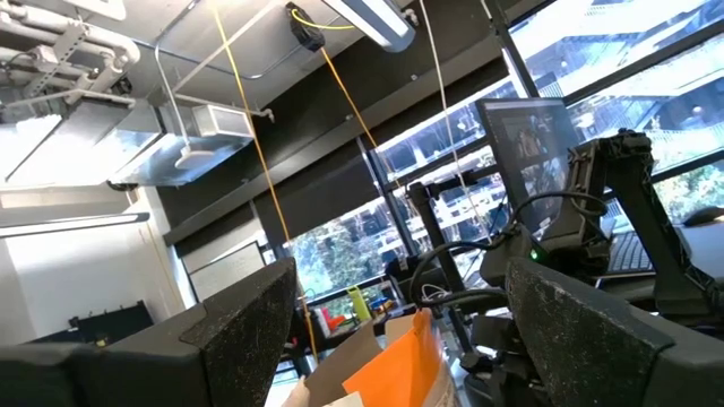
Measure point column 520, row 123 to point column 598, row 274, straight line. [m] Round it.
roughly 0.74 metres
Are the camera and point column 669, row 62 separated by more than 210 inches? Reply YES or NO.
NO
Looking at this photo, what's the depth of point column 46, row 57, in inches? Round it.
Approximately 75 inches.
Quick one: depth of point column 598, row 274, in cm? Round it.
I'd say 42 centimetres.
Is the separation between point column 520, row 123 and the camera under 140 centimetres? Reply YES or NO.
YES
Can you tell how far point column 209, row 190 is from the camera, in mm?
I'd say 4026 millimetres.
